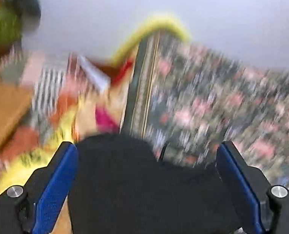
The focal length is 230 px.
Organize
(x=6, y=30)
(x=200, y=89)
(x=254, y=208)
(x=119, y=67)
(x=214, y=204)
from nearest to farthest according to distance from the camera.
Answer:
(x=254, y=208) < (x=214, y=204) < (x=200, y=89) < (x=119, y=67) < (x=6, y=30)

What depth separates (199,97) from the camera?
26.06 inches

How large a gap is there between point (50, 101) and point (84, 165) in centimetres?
51.2

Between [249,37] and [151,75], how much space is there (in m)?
1.124

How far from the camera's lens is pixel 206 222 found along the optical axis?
31.8 centimetres

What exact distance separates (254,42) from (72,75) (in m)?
1.230

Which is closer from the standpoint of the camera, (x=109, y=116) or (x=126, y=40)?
(x=109, y=116)

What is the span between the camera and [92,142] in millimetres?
426

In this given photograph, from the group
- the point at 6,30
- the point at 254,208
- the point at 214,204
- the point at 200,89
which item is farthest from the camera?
the point at 6,30

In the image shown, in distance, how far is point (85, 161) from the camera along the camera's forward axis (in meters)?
0.400

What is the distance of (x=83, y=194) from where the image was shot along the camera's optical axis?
1.180 ft

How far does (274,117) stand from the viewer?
2.298 ft

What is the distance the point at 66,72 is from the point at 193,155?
638 millimetres

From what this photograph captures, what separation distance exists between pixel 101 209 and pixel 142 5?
1.316 meters

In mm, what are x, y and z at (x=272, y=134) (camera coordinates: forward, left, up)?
(568, -348, -58)

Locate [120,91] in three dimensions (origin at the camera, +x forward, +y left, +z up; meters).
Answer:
(0.695, 0.073, 0.076)

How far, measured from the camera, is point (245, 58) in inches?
59.51

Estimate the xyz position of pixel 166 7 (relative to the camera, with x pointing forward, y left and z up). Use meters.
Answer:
(1.339, -0.136, 0.690)

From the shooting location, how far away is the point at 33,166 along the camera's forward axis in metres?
0.396

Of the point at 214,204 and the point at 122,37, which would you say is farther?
the point at 122,37

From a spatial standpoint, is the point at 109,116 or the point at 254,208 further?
the point at 109,116

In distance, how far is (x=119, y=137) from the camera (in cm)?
45.1

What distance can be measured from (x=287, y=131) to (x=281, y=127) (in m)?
0.029
